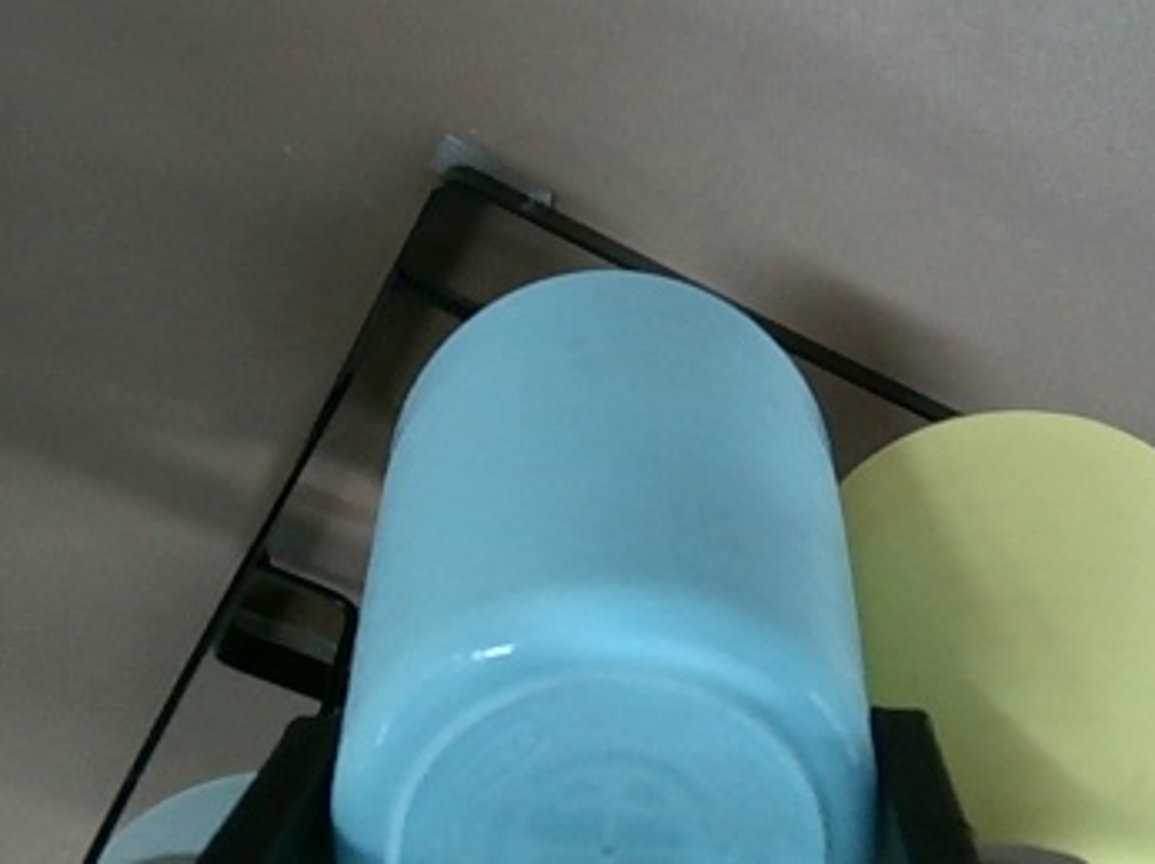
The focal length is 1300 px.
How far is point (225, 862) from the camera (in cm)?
12.4
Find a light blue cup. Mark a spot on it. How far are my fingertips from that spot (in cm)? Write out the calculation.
Where the fingertips would meet: at (613, 770), depth ≈ 16.4 cm
Light blue cup: at (605, 785), depth ≈ 13.0 cm
Forward = object depth - fingertip depth = 13.0 - 16.4 = -3.4 cm
Right of the fingertips ≈ 0.1 cm
Down from the fingertips ≈ -1.2 cm
Straight-line distance = sqrt(forward^2 + right^2 + down^2) = sqrt((-3.4)^2 + 0.1^2 + (-1.2)^2) = 3.6 cm
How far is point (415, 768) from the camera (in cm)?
12.8
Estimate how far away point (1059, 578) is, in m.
0.19
